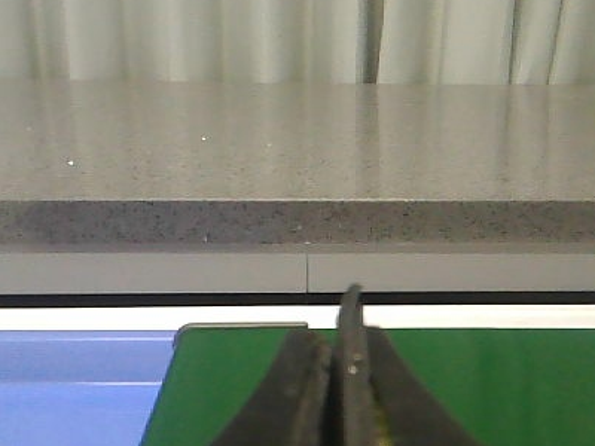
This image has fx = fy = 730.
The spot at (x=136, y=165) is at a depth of 703 millimetres.
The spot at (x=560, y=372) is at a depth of 392 millimetres.
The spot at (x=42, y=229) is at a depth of 607 millimetres.
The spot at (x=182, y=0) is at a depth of 1127 millimetres.
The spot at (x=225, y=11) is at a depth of 1138 millimetres.
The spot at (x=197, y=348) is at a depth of 424 millimetres.
